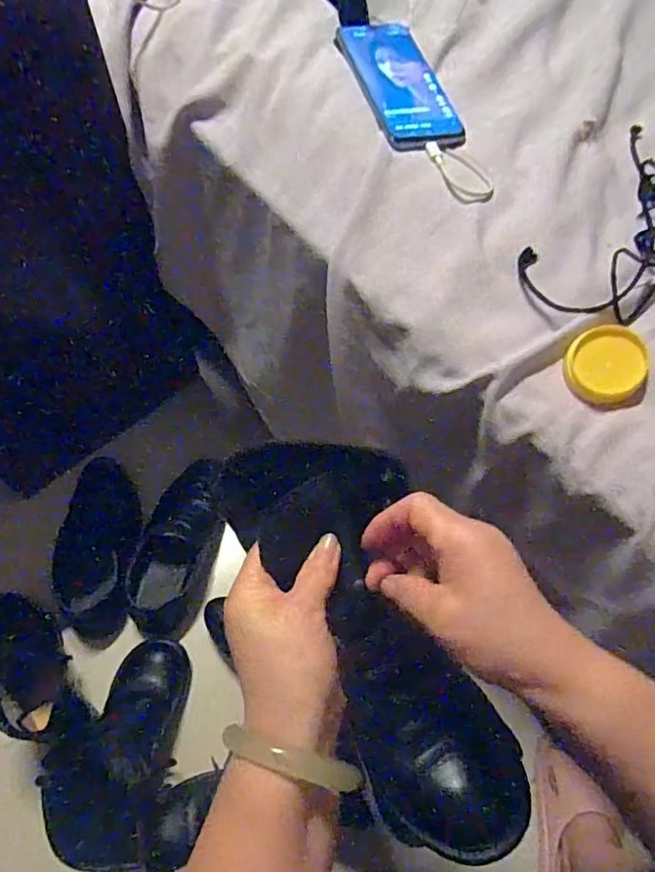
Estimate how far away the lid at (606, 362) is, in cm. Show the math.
Opposite edges: (563, 367), (649, 367)
Physical size parallel to the image plane ≈ 6.5 cm
Size in pixels = 649 - 563 = 86 px
Focal length ≈ 570 px
Depth = focal length × physical size / size in pixels = 570 × 6.5 / 86 = 43.1 cm
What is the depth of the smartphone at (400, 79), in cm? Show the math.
Opposite edges: (374, 23), (439, 146)
Physical size parallel to the image plane ≈ 12.6 cm
Size in pixels = √((439 - 374)² + (146 - 23)²) = 139 px
Depth = focal length × physical size / size in pixels = 570 × 12.6 / 139 = 51.7 cm
